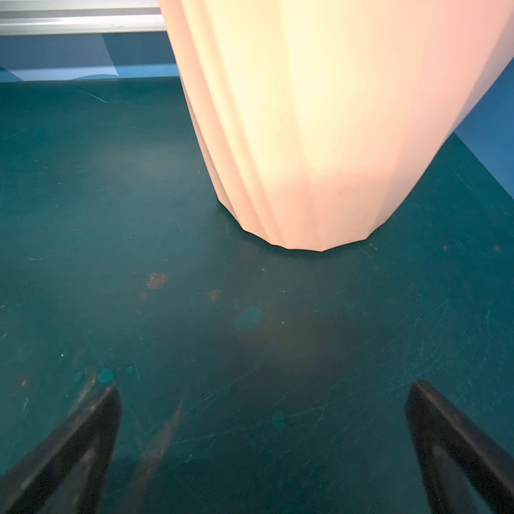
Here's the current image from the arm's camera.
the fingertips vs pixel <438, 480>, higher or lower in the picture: higher
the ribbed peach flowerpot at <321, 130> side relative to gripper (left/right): right
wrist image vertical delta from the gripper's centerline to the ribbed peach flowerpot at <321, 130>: up by 69 mm
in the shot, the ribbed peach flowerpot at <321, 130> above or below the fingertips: above
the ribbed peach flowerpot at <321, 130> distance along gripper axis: 67 mm
